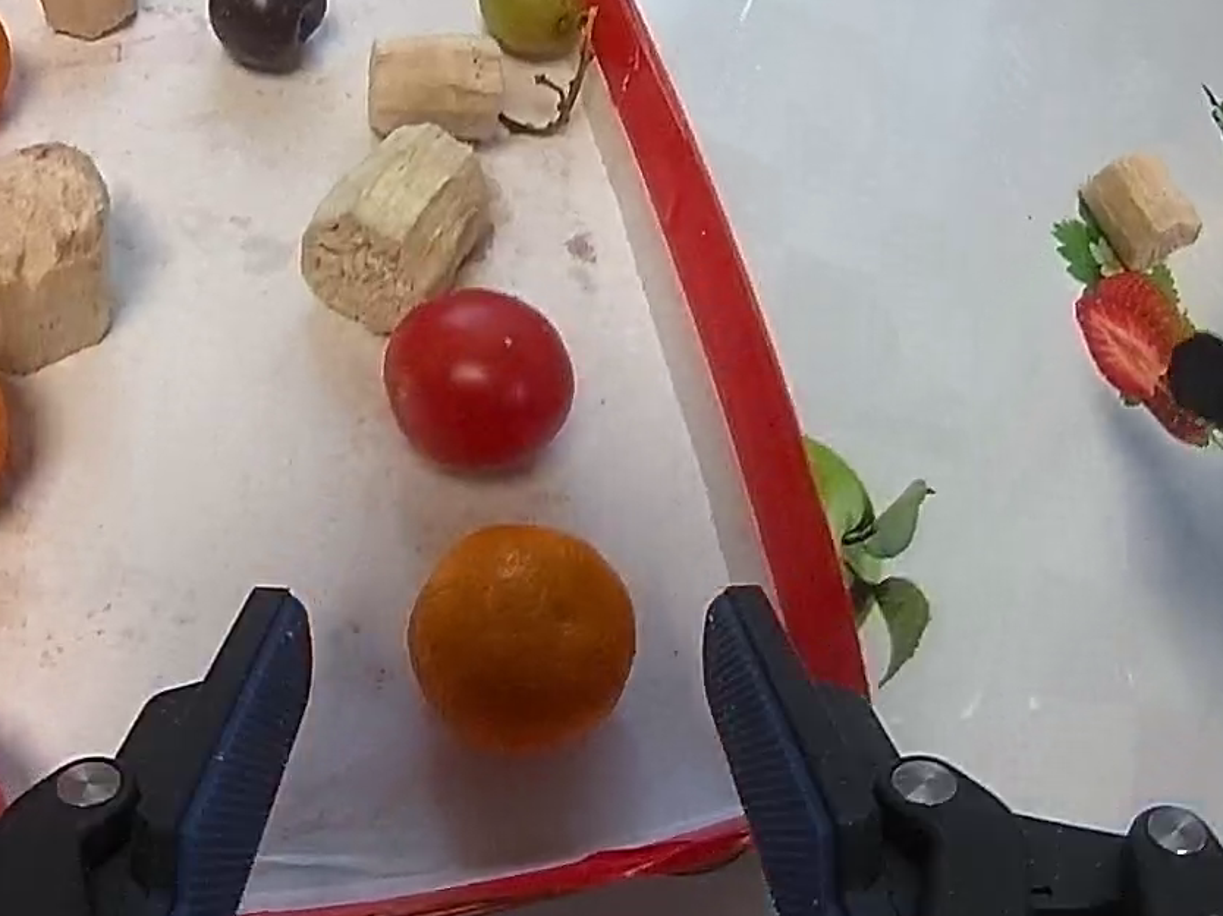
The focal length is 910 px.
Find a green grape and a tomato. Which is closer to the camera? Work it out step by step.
Green grape: pixel (531, 5), depth ≈ 21.0 cm
Tomato: pixel (480, 378), depth ≈ 14.5 cm
Depths: 14.5 < 21.0
Closer: tomato
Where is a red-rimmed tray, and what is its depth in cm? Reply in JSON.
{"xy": [666, 178], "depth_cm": 18.8}
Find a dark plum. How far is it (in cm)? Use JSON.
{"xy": [267, 12], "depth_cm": 19.0}
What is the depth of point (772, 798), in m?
0.086
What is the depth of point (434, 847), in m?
0.131
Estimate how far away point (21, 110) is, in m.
0.185
